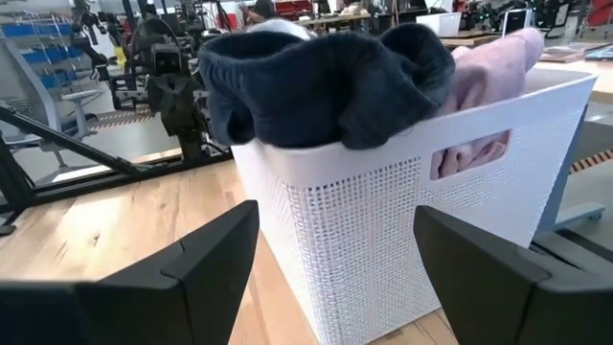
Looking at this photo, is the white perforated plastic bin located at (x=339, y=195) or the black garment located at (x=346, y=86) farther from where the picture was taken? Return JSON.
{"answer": "white perforated plastic bin"}
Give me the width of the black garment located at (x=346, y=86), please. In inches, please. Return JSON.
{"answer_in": 2.3}
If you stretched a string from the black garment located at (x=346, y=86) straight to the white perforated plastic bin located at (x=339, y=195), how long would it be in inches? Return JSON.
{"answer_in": 2.8}
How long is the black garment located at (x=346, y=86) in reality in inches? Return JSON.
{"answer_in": 5.9}
